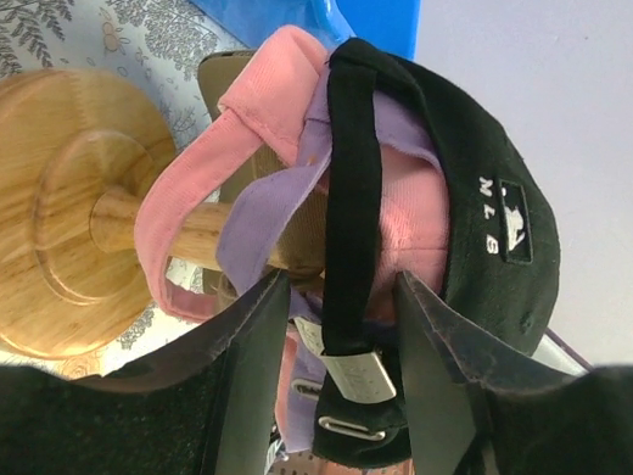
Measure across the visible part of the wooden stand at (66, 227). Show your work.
Real size: about 14.5 cm
Opposite edges: (66, 71), (66, 358)
Size in pixels = 358 - 71 = 287 px
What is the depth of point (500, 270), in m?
0.169
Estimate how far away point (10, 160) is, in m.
0.202
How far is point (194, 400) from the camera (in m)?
0.060
